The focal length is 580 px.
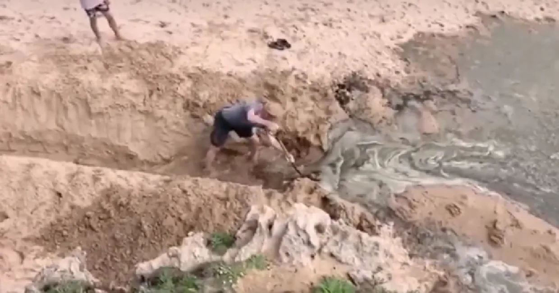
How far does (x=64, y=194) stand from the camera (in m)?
3.86

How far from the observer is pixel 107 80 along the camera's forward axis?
15.4 ft

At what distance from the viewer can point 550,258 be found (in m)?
3.65

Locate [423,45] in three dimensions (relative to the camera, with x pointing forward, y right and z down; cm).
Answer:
(544, 135, -95)

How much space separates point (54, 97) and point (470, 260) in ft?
10.9

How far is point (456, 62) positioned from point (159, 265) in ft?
10.9

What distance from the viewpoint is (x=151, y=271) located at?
3359mm

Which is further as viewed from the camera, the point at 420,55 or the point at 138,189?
the point at 420,55

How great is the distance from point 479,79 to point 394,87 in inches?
31.3

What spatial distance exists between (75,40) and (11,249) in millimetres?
2294

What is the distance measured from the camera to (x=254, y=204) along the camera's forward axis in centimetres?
371

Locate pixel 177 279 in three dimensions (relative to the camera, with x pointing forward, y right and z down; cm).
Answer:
(328, -58, 75)

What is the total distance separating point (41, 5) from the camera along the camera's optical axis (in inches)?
230

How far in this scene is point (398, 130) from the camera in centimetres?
471

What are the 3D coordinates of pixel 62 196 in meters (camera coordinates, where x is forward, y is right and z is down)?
(3.85, -1.44, 0.33)

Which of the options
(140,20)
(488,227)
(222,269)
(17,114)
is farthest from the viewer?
(140,20)

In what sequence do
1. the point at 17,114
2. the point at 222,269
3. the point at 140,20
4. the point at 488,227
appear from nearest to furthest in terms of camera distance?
the point at 222,269 → the point at 488,227 → the point at 17,114 → the point at 140,20

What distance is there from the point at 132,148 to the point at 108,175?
56cm

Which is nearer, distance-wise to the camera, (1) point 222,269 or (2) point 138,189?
(1) point 222,269

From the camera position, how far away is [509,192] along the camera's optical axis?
4180 mm

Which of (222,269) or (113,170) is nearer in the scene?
(222,269)

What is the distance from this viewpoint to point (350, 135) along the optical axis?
4668 mm

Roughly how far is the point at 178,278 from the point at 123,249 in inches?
18.4
